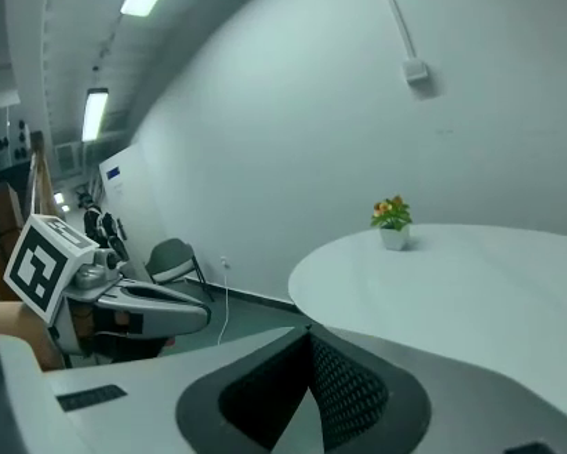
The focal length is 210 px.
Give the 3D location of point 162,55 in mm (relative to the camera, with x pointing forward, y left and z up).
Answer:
(1594, 1240, 1654)

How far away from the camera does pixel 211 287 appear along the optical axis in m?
2.394

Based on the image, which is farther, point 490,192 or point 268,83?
point 268,83

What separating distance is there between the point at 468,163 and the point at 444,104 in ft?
0.818

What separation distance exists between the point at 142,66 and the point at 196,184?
1474mm

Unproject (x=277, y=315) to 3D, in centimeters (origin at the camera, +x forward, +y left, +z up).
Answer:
(166.0, 5.6, -73.0)

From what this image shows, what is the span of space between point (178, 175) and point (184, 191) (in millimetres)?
165

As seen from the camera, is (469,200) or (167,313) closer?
(167,313)

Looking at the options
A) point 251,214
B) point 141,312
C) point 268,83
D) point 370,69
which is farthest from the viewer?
point 251,214

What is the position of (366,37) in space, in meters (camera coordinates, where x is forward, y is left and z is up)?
(0.660, -0.326, 0.809)

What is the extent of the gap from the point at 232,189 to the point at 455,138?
1.381m

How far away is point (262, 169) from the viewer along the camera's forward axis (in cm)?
127.3

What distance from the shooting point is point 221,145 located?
143.9 cm

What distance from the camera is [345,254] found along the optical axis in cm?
63.9

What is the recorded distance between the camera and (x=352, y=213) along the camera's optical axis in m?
0.999

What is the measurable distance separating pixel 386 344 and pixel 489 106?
34.73 inches

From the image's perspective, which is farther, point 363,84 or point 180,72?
point 180,72

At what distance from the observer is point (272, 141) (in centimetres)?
115.4

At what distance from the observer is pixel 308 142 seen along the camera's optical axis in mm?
1018

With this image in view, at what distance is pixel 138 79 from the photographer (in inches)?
73.61

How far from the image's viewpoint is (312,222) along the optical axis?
46.30 inches

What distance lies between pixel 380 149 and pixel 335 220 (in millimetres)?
422

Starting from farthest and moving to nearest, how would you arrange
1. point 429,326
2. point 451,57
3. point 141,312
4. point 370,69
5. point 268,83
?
point 268,83
point 370,69
point 451,57
point 429,326
point 141,312
